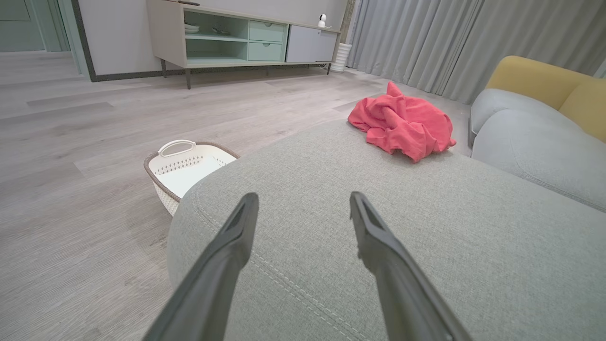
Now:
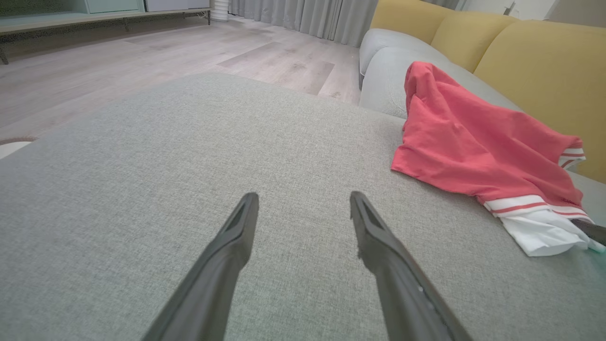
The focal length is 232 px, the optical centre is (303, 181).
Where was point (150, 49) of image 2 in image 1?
[282, 91]
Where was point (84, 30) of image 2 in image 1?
[238, 71]
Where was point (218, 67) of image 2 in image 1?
[333, 110]
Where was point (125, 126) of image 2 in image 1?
[321, 150]
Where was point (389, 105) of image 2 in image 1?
[514, 168]
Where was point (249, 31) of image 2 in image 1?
[360, 81]
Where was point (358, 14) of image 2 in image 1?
[473, 73]
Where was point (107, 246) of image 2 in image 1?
[335, 220]
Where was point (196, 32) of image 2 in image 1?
[317, 80]
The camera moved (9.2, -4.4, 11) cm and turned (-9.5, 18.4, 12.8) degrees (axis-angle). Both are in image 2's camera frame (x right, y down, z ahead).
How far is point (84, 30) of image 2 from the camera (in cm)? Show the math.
In image 1: (238, 71)
Lens distortion: too large to triangulate
Estimated depth ≈ 160.6 cm
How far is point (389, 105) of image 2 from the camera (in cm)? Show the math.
In image 1: (514, 168)
Lens distortion: too large to triangulate
Estimated depth ≈ 63.1 cm
